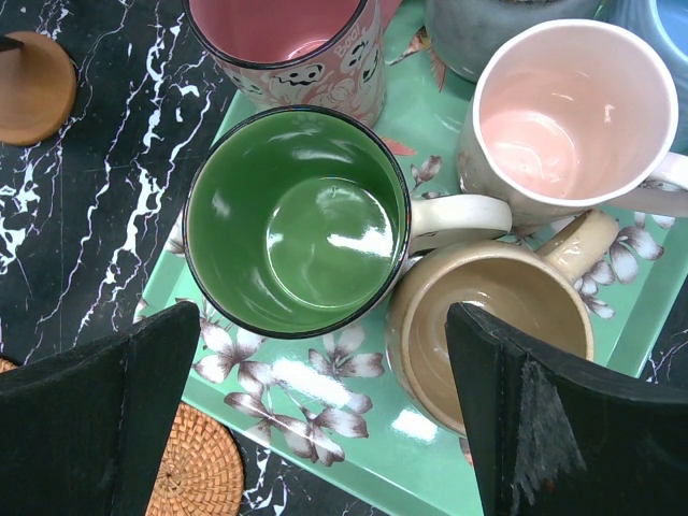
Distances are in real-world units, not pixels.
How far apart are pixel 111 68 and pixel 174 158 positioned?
0.09m

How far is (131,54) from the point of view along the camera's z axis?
0.32 meters

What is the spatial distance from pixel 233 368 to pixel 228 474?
7.3 centimetres

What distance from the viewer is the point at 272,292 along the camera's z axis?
10.56 inches

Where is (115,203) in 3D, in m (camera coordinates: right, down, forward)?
(-0.174, -0.044, 0.319)

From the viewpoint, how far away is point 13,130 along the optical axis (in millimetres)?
327

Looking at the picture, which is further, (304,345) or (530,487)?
(304,345)

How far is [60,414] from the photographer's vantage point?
7.3 centimetres

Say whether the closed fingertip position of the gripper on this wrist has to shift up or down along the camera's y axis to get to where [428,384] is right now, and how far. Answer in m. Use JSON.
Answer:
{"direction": "down", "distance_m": 0.044}

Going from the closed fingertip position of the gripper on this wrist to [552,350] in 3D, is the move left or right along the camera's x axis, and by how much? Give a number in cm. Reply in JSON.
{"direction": "right", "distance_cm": 5.6}

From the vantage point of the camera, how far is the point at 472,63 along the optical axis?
0.24 m

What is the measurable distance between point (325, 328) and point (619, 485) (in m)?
0.12

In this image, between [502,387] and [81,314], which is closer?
[502,387]

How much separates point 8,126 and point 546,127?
398 mm

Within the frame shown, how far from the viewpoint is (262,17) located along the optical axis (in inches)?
9.40

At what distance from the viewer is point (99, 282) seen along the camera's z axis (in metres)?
0.32

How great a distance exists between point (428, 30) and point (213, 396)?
27.5 cm

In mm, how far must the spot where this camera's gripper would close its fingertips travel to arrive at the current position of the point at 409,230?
53

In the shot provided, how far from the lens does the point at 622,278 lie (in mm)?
266

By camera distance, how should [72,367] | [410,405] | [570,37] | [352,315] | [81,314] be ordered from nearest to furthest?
1. [72,367]
2. [352,315]
3. [570,37]
4. [410,405]
5. [81,314]

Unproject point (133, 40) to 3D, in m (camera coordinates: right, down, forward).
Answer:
(-0.164, -0.172, 0.325)

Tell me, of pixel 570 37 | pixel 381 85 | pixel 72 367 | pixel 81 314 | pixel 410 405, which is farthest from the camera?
pixel 81 314

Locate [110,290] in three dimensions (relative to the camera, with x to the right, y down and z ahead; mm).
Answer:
(-176, 22, 315)

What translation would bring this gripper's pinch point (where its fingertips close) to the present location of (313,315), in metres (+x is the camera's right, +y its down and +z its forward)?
(-0.012, 0.017, 0.121)

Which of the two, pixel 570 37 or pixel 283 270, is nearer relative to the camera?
pixel 570 37

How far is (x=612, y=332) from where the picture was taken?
0.27 meters

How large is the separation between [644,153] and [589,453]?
180 mm
